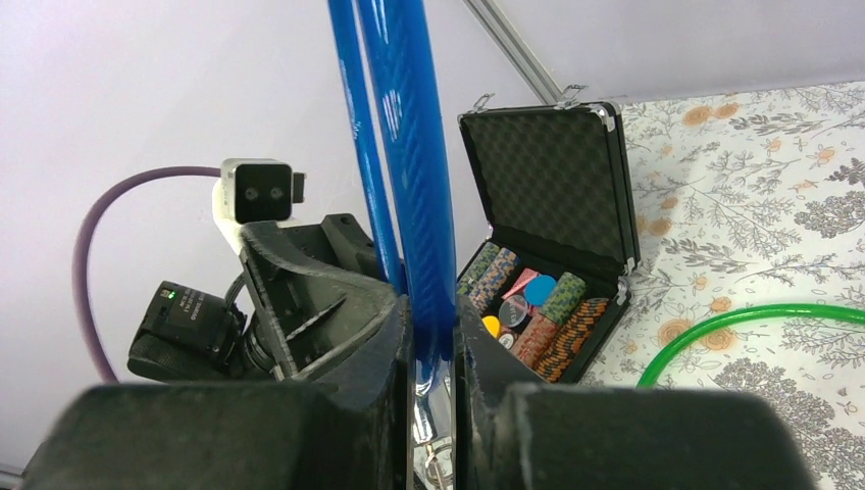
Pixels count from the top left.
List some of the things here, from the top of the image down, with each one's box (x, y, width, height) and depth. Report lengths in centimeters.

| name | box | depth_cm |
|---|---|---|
| black poker chip case | [459, 102, 182, 281] | 58.3 |
| poker chip | [468, 248, 51, 65] | 69.6 |
| poker chip | [539, 272, 48, 53] | 57.4 |
| poker chip | [523, 275, 33, 31] | 63.8 |
| poker chip | [498, 295, 31, 34] | 65.0 |
| poker chip | [533, 298, 76, 85] | 53.6 |

